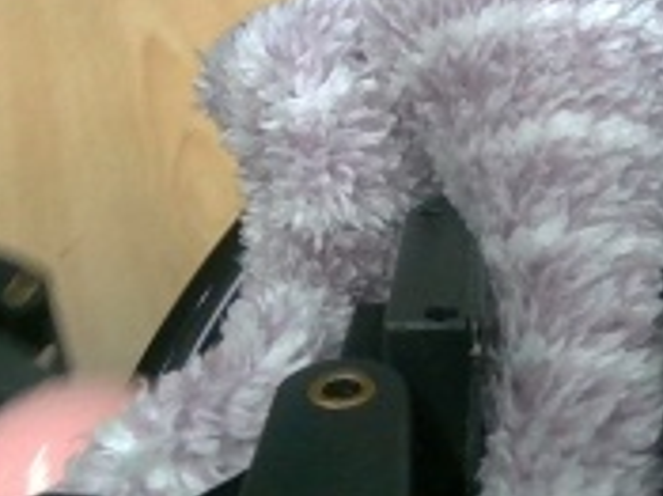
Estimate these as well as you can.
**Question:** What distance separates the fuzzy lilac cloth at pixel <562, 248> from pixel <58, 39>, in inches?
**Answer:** 11.8 inches

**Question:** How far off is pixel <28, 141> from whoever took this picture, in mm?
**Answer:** 314 millimetres

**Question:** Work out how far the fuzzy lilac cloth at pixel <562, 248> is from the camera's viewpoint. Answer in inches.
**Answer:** 3.4 inches

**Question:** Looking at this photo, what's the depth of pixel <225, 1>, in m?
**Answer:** 0.355 metres

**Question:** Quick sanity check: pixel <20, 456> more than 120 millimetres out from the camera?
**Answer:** no

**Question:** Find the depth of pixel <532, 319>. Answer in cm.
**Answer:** 8.6 centimetres

